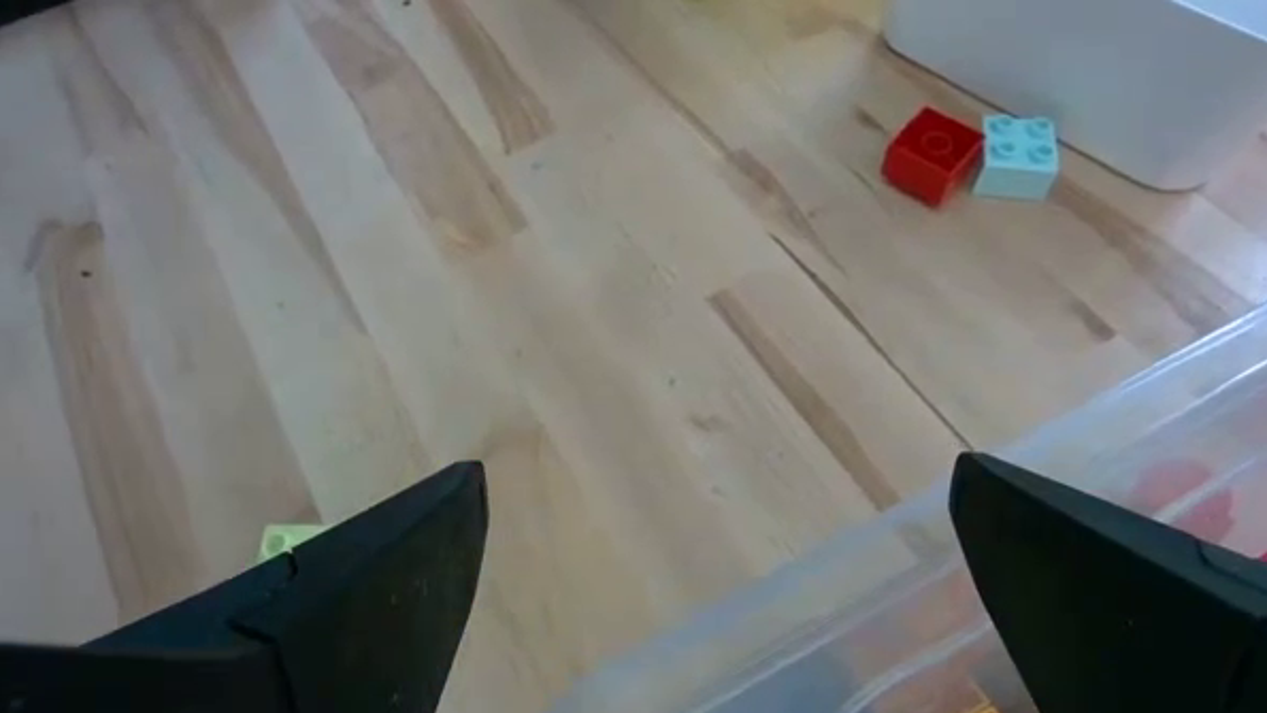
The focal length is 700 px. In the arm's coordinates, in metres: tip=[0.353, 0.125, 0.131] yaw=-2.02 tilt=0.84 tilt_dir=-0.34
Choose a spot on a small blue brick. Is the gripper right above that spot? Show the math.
Small blue brick: at (1018, 173)
Where the gripper would land: (753, 627)
Gap right in the image ~ 0.127 m
Gap up in the image ~ 0.188 m
Image right, in the arm's axes = (cos(yaw), sin(yaw)) = (cos(-2.02), sin(-2.02)) = (-0.434, -0.901)
Image up, in the arm's axes = (-sin(yaw), cos(yaw)) = (0.901, -0.434)
Move = gap right * image right + gap up * image up = 0.127 * (-0.434, -0.901) + 0.188 * (0.901, -0.434) = (0.114, -0.196) m
Goal = tip + move = (0.353, 0.125) + (0.114, -0.196) = (0.467, -0.071) m
Distance to move = sqrt(0.114**2 + (-0.196)**2) = 0.227 m
Lined up (within 0.02 m)? 0.227 >= 0.02, so no
